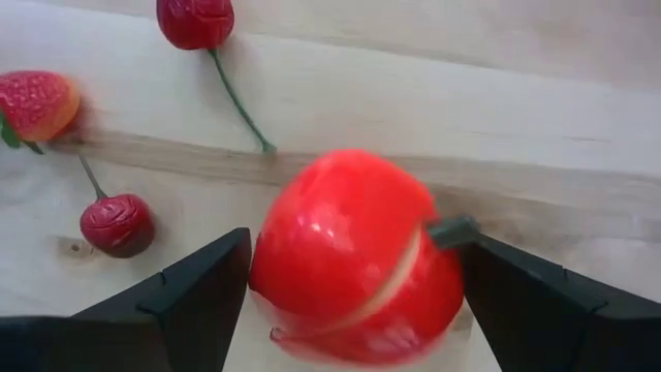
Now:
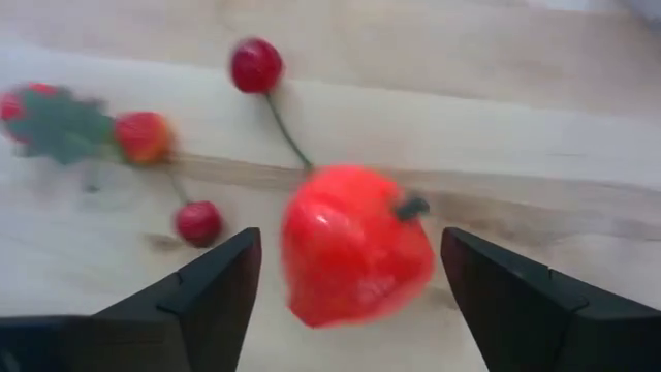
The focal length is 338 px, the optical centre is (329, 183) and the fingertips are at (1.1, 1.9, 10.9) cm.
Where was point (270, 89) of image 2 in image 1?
[217, 45]
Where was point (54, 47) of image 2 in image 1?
out of view
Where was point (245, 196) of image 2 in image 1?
[183, 188]
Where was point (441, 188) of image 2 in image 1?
[436, 180]
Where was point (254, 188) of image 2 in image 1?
[196, 178]
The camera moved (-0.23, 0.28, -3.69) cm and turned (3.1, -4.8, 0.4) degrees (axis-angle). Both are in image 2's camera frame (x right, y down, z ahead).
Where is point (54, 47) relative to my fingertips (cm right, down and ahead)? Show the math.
In image 1: out of view, so can't triangulate
Depth by eye: about 18.3 cm
Right of the camera: about -15.1 cm
Down from the camera: about -7.5 cm
From the fingertips = (right, down, depth) - fingertips = (-15.1, -7.5, 18.3) - (1.1, 1.9, 10.9) = (-16.2, -9.4, 7.4) cm
Between the fingers? no
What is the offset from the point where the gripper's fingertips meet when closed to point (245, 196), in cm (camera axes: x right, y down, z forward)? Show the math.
In image 1: (183, 188)
Lens distortion: small
Corrected for the turn = (183, 188) rotated by (-3.1, 4.8, -0.4) degrees = (215, 207)
Parallax in x = 215 - 245 = -30 px
Pixels from centre = 215 - 329 = -114 px
Depth = (focal length * move right - pixels from centre * move ahead) / parallax = (338 * (-0.23) - (-114) * (-3.69)) / (-30) = (-77.74 - 420.66) / (-30) = -498.4 / (-30) = 16.6 cm
Right of the camera = (x - centre x) * depth / focal length = (245 - 329) * 16.6 / 338 = -4.1 cm
Down from the camera = (y - centre y) * depth / focal length = (196 - 183) * 16.6 / 338 = 0.6 cm
From the fingertips = (right, down, depth) - fingertips = (-4.1, 0.6, 16.6) - (1.1, 1.9, 10.9) = (-5.2, -1.3, 5.7) cm
Between the fingers? no
